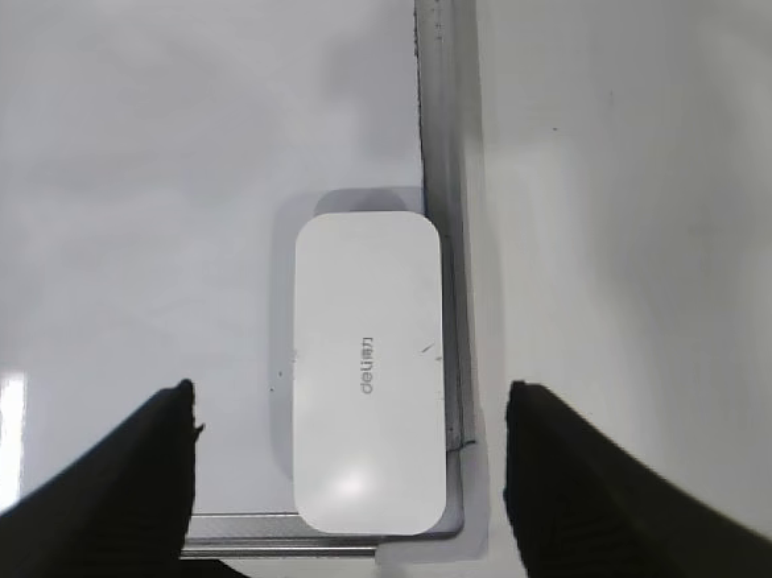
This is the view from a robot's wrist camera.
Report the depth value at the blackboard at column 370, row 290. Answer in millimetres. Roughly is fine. Close to 271 mm.
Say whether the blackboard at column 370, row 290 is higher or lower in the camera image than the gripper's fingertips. The blackboard at column 370, row 290 is higher in the camera image.
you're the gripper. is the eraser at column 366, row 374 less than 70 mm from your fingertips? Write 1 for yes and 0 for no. 0
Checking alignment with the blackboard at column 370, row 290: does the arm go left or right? The blackboard at column 370, row 290? right.
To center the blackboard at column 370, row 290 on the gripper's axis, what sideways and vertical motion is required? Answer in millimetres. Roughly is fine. You'd move 13 mm to the right and 38 mm down.
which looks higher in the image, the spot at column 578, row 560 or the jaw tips The jaw tips are higher in the image.
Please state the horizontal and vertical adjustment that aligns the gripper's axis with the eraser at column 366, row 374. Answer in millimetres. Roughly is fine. The sideways and vertical offset from the gripper's axis to the eraser at column 366, row 374 is 10 mm to the right and 66 mm down.
